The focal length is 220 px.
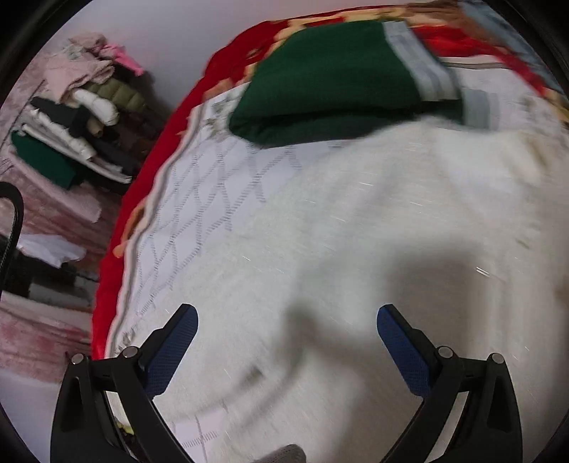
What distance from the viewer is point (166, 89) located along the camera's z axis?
109.2 cm

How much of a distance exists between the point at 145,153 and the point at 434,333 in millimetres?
1965

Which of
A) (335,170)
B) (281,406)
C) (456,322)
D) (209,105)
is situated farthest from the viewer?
(209,105)

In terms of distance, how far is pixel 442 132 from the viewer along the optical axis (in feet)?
0.630

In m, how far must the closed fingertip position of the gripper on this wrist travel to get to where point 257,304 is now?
0.107

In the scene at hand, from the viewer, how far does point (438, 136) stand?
0.640ft

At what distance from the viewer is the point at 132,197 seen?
445 millimetres

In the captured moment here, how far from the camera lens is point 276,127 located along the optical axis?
262 mm

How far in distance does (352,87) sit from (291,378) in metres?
0.314

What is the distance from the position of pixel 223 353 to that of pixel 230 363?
1.4 cm

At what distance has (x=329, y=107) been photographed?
0.214 m

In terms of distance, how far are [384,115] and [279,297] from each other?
23.9cm

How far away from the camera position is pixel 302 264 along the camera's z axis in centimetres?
22.4

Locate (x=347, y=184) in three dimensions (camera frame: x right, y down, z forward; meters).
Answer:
(0.067, -0.060, 0.229)

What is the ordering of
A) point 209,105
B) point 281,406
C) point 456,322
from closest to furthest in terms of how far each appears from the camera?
point 456,322
point 281,406
point 209,105

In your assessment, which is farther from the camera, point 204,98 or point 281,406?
point 204,98

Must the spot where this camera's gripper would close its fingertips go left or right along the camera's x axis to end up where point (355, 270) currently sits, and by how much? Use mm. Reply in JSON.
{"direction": "right", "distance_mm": 67}

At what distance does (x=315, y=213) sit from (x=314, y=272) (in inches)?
2.53

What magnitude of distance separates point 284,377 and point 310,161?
250 mm

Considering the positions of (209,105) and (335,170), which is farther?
(209,105)

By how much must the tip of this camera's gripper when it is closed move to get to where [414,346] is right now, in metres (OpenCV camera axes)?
(0.053, 0.010, -0.059)

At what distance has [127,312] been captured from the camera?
12.69 inches

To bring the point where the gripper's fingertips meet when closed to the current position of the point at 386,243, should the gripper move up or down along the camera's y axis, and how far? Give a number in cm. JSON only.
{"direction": "up", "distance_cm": 3.0}

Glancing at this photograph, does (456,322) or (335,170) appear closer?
(456,322)

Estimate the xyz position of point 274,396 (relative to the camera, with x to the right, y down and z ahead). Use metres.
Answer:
(-0.014, 0.169, 0.188)

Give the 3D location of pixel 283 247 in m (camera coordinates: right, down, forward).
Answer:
(-0.004, 0.010, 0.237)

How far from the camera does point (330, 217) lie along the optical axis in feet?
0.745
